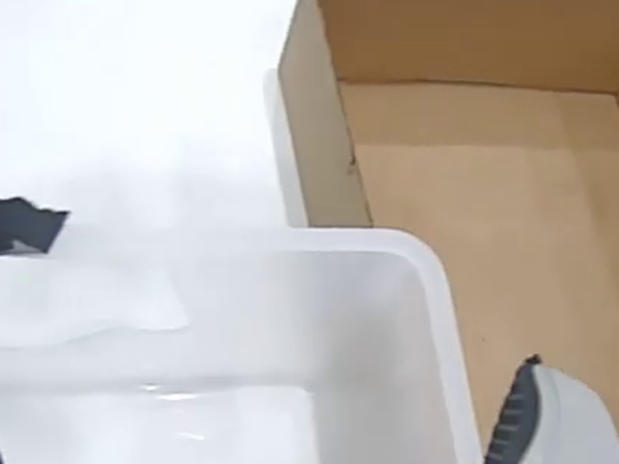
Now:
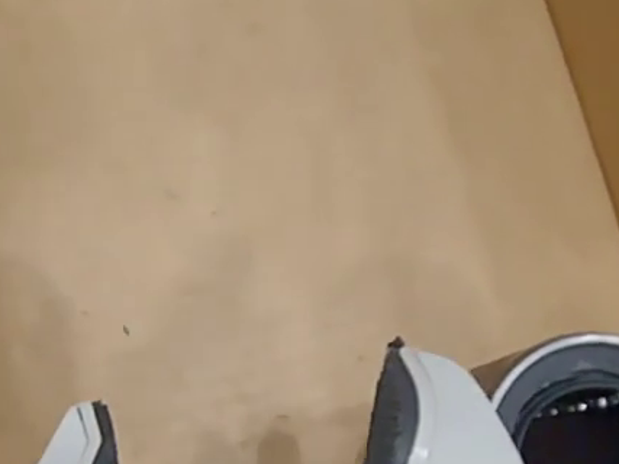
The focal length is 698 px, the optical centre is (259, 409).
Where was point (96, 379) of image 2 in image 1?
hidden
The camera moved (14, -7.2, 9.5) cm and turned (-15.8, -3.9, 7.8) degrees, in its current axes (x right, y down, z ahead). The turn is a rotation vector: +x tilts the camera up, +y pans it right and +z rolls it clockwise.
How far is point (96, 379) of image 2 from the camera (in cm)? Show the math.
Same point in image 1: hidden, so can't triangulate
Depth by eye ≈ 19.1 cm
